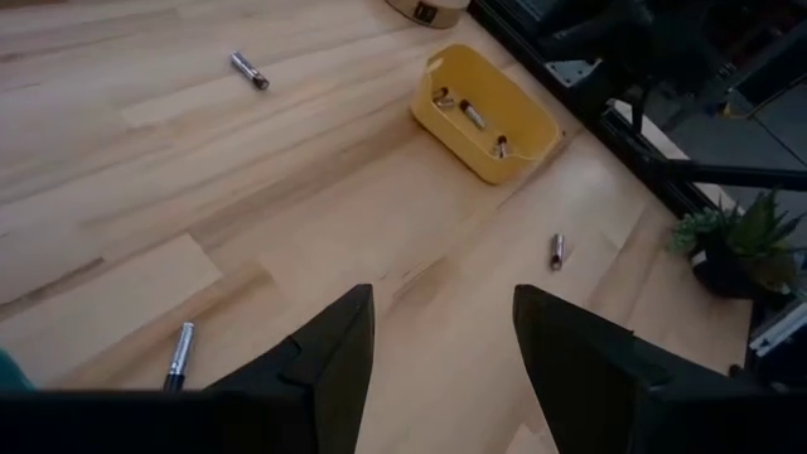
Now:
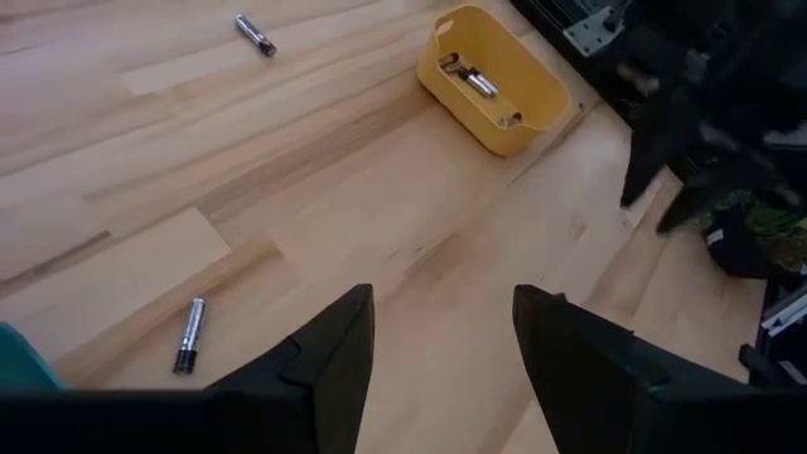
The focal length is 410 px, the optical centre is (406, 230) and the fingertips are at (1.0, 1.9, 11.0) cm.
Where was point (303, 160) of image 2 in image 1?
[295, 187]
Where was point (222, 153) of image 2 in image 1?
[216, 181]
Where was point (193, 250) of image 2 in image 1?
[184, 275]
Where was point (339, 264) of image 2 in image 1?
[329, 286]
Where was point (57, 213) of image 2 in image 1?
[54, 240]
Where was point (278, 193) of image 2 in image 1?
[269, 219]
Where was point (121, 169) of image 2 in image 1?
[117, 197]
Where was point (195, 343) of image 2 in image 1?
[184, 367]
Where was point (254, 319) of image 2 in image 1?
[243, 342]
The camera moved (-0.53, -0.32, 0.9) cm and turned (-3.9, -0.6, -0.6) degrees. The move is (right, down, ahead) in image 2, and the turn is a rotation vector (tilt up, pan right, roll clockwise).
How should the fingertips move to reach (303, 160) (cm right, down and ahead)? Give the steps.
In image 1: (295, 187)
Lens distortion: small
Corrected for the turn = (295, 187) rotated by (3.9, 0.6, 0.6) degrees = (299, 158)
Parallax in x = 299 − 303 = -4 px, too small to triangulate
Depth ≈ 33.2 cm
Right of the camera = (x − centre x) × depth / focal length = (303 − 406) × 33.2 / 410 = -8.3 cm
Down from the camera = (y − centre y) × depth / focal length = (160 − 230) × 33.2 / 410 = -5.7 cm
From the fingertips = (right, down, depth) − fingertips = (-8.3, -5.7, 33.2) − (1.0, 1.9, 11.0) = (-9.3, -7.6, 22.2) cm
Between the fingers? no
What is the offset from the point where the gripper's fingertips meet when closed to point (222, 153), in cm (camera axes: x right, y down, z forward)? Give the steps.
In image 1: (216, 181)
Lens distortion: small
Corrected for the turn = (216, 181) rotated by (3.9, 0.6, 0.6) degrees = (220, 151)
Parallax in x = 220 − 222 = -2 px, too small to triangulate
Depth ≈ 30.6 cm
Right of the camera = (x − centre x) × depth / focal length = (222 − 406) × 30.6 / 410 = -13.7 cm
Down from the camera = (y − centre y) × depth / focal length = (153 − 230) × 30.6 / 410 = -5.7 cm
From the fingertips = (right, down, depth) − fingertips = (-13.7, -5.7, 30.6) − (1.0, 1.9, 11.0) = (-14.7, -7.6, 19.6) cm
Between the fingers? no
